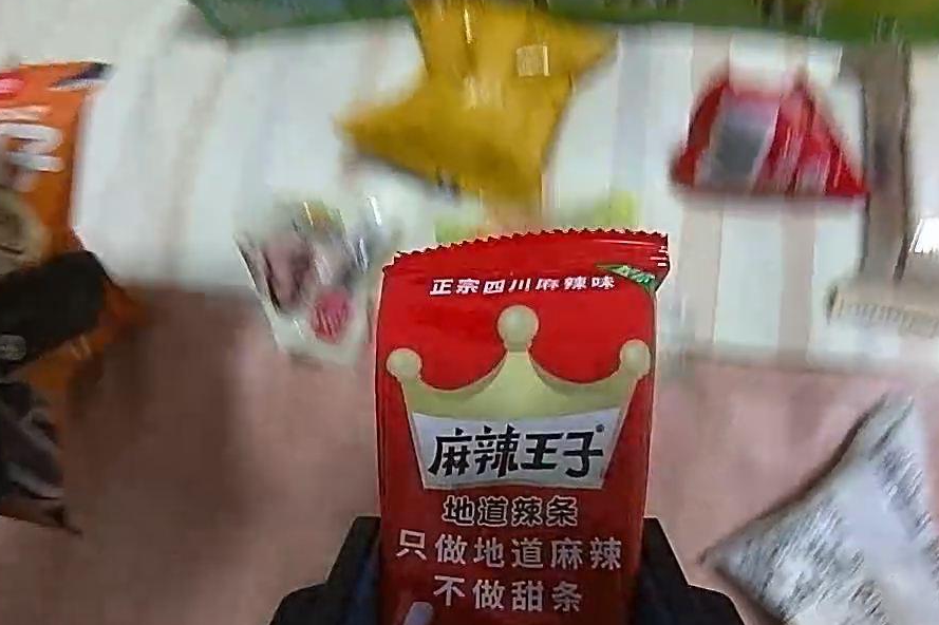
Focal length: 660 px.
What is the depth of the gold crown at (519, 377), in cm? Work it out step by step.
Actual size ≈ 1.8 cm
Endpoints: (514, 305), (522, 418)
Size in the image = √((522 − 514)² + (418 − 305)²) = 113 px
Distance = focal length × actual size / size in the image = 660 × 1.8 / 113 = 10.5 cm
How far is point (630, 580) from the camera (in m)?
0.10
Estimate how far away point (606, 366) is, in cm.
10.4
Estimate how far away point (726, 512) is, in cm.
23.1
